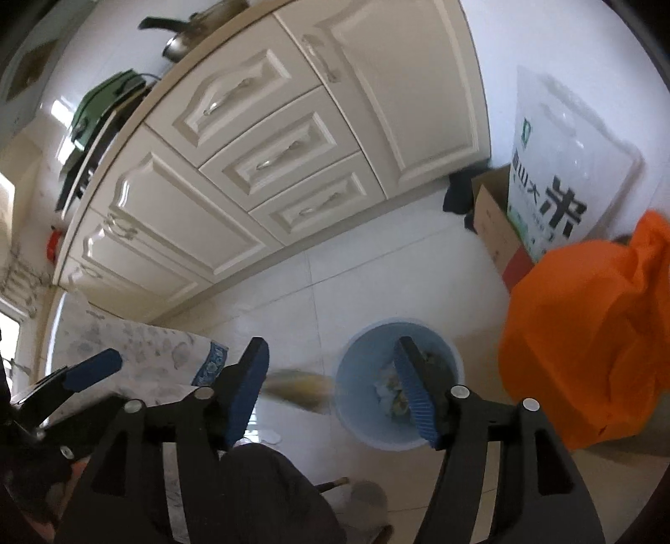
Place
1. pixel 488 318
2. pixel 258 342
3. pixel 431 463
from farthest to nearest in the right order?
pixel 488 318
pixel 431 463
pixel 258 342

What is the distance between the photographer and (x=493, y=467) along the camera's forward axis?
1.341 ft

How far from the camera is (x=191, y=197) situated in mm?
684

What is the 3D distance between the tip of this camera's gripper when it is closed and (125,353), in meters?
0.324

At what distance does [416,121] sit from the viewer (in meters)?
0.590

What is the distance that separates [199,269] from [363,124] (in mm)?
829

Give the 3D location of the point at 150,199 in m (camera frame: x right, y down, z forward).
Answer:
(-0.559, -0.233, 0.645)

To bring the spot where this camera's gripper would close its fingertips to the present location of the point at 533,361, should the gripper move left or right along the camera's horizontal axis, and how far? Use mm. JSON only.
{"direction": "right", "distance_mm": 276}

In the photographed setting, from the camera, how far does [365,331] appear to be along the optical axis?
1.621 feet

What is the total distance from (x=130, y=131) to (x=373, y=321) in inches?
34.98

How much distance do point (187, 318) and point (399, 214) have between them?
1.168 meters

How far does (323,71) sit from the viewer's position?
453mm

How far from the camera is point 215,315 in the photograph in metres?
1.125

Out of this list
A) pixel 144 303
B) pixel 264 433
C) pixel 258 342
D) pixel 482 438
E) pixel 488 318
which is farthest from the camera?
pixel 144 303

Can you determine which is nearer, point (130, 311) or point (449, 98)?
point (449, 98)

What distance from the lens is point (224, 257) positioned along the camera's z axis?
3.124 feet

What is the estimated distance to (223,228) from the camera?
2.695ft

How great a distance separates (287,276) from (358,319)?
35.6 centimetres

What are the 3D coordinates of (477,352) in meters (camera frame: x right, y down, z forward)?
(0.388, 0.206, 0.576)

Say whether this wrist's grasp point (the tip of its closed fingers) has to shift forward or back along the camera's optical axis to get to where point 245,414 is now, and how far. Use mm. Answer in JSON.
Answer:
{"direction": "back", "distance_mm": 48}

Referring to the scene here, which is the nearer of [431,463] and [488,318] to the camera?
[431,463]

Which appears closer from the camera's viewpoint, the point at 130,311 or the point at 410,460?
the point at 410,460

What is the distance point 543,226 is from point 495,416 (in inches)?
18.41

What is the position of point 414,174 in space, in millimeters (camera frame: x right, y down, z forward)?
(272, -319, 752)

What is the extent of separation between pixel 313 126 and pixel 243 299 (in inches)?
30.08

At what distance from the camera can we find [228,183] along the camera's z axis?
67.6 centimetres

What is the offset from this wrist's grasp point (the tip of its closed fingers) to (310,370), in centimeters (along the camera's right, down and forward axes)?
(-6.2, 27.1, 65.9)
